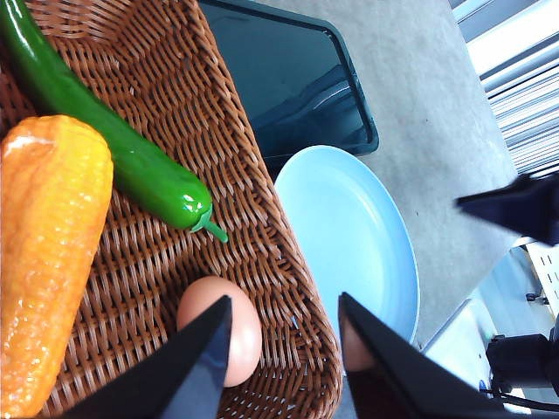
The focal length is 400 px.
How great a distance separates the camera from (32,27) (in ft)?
0.64

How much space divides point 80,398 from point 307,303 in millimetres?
127

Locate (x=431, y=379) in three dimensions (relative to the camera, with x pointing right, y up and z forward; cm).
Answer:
(2.7, -3.3, 7.8)

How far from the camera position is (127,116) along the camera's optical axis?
0.25 meters

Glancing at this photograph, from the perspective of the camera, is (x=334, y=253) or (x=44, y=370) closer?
(x=44, y=370)

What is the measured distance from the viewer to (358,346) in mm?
101

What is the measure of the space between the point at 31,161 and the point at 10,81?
7.5cm

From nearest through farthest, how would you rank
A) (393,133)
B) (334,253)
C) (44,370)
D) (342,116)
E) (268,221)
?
(44,370)
(268,221)
(334,253)
(342,116)
(393,133)

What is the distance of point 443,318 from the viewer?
0.47 m

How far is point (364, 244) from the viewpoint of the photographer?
0.41 meters

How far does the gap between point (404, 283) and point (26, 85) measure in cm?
35.2

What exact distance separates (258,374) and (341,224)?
17.9cm

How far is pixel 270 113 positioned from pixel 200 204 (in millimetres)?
163

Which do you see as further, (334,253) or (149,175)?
(334,253)

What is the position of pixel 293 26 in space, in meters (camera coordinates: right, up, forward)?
(0.003, 0.198, 0.433)

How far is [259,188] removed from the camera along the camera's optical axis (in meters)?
0.24

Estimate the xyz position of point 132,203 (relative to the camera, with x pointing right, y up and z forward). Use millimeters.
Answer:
(-94, 3, 236)

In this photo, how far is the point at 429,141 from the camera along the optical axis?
0.61 meters

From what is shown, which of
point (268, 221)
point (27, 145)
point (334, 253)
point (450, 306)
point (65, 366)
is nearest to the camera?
point (27, 145)

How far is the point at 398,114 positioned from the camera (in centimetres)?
56.2

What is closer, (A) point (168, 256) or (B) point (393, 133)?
(A) point (168, 256)

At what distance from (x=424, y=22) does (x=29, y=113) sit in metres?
0.75

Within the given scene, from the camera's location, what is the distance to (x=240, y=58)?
13.94 inches
